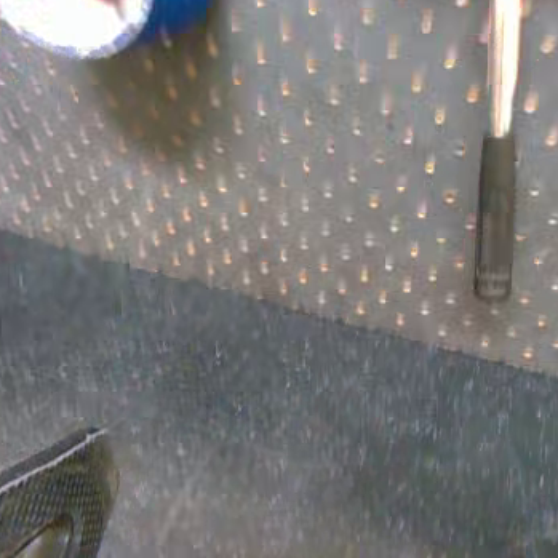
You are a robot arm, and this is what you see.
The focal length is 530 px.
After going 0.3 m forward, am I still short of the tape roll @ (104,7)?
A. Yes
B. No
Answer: B.
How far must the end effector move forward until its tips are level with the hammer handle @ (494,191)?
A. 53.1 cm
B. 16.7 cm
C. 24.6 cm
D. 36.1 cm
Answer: B.
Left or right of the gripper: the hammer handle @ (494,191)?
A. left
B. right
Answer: B.
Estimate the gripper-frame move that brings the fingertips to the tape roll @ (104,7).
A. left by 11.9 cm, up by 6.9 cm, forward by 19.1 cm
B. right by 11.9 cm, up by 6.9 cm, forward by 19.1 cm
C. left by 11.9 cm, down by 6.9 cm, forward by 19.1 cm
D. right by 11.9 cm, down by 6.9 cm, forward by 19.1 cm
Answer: A.
